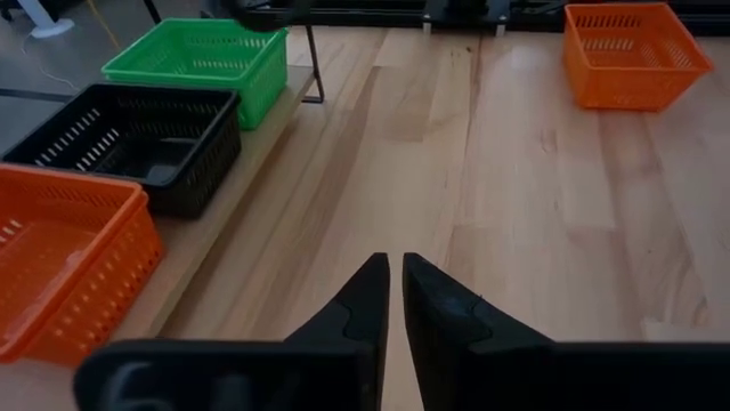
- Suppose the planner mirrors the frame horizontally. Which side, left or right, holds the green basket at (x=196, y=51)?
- right
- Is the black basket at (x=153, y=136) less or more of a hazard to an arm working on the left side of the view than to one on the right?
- more
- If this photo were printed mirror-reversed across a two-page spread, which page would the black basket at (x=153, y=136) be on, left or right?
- right
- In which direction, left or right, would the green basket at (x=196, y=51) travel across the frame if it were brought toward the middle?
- right
